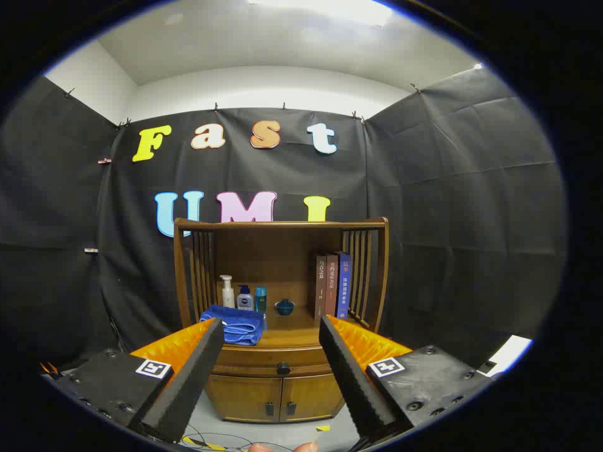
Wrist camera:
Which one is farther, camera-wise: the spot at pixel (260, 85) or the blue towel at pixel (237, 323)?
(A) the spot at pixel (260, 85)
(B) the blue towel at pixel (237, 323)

A

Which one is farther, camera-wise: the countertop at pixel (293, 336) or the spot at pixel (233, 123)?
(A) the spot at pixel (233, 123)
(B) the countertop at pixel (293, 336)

A

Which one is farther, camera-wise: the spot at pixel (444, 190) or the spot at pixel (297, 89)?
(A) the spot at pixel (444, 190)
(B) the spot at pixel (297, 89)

B

